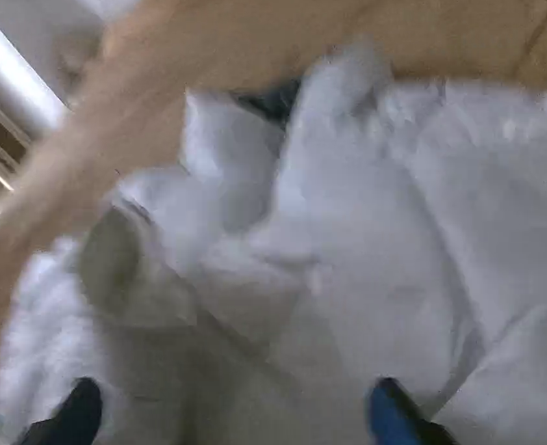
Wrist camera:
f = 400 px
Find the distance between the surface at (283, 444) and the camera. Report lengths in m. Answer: 0.131 m
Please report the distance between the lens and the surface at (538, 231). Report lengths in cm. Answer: 12.9 cm
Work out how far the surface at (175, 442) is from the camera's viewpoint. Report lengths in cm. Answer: 14.6 cm
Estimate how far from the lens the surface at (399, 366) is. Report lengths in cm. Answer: 12.9 cm
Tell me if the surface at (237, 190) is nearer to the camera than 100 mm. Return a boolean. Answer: false
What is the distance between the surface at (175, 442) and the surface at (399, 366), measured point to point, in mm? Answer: 97 mm
